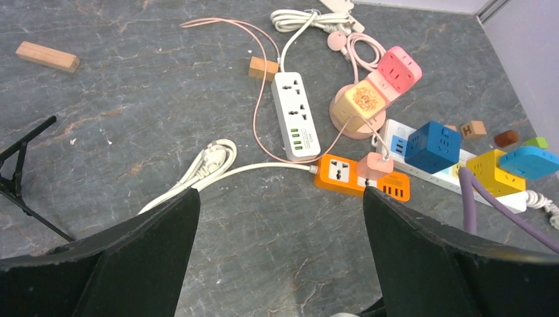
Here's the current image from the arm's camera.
Question: Horizontally in the frame, is the orange socket strip near x=336, y=177 to the right or left of the hand?
Answer: right

Question: Say the robot moves its gripper 40 cm forward in the direction it's pointing. Would the fingertips end up past where they'd be level with the white socket strip near x=301, y=144? Write 1 for yes and 0 for no.
Answer: 1

Question: Hey, can you tell whether the white socket strip near x=301, y=144 is left or right of the gripper in this picture?
Answer: right

Question: Without touching the camera, which way should the pink plug near x=375, y=165 be moved sideways so that it's centred horizontally in the frame?
Answer: left

